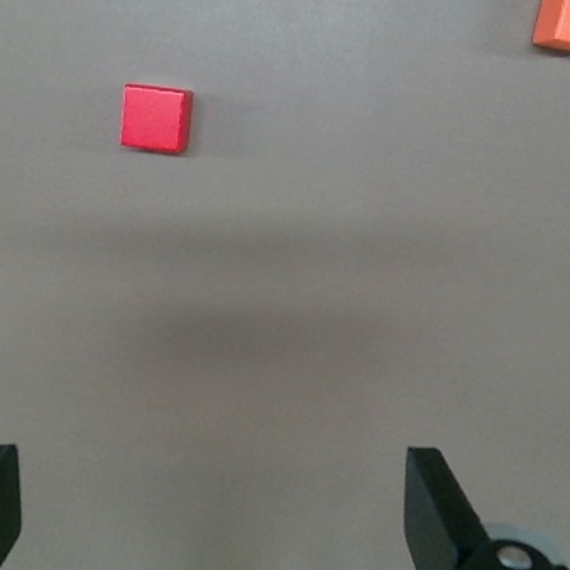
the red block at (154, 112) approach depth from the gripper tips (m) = 0.358
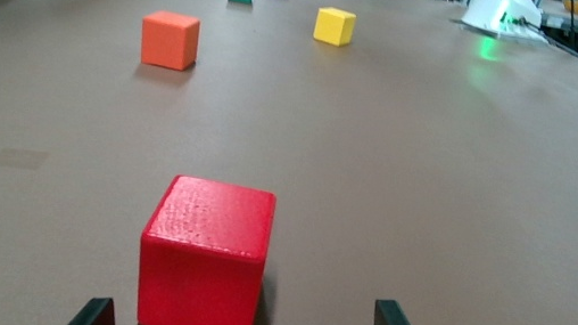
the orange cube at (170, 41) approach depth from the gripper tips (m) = 0.314
